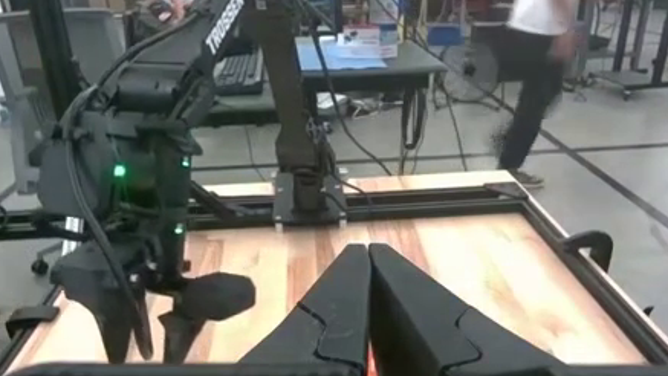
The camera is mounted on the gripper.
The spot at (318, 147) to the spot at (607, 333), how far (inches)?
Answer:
18.1in.
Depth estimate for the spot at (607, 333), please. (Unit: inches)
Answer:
23.4in.
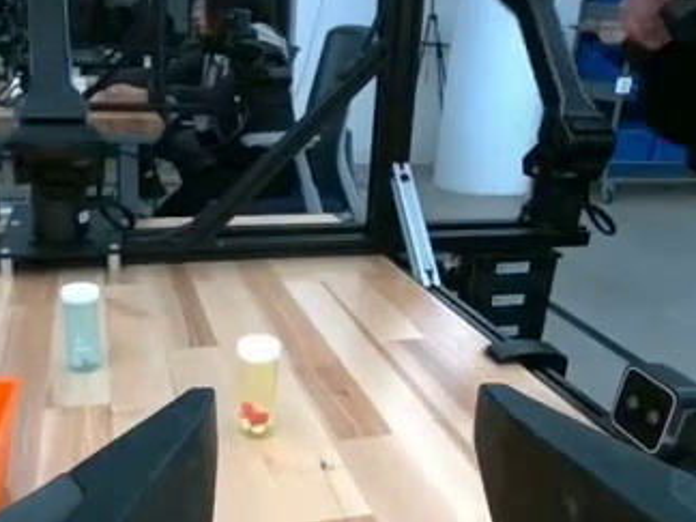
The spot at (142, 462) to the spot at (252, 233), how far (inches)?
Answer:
28.9in.
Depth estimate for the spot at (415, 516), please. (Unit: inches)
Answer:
14.7in.
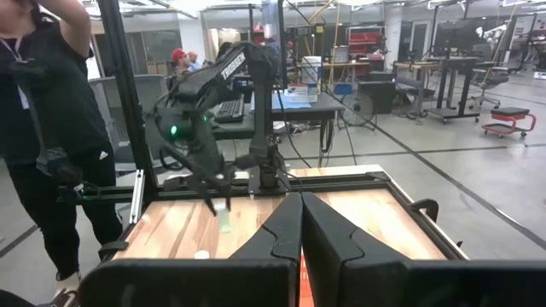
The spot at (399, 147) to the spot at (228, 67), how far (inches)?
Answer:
134.8in.
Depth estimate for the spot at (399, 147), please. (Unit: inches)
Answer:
140.1in.
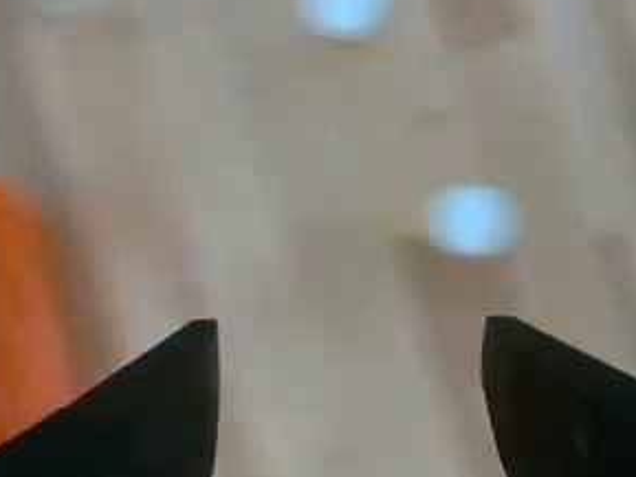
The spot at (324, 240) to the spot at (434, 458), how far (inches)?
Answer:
4.4in.
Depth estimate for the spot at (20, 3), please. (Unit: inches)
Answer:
12.7in.
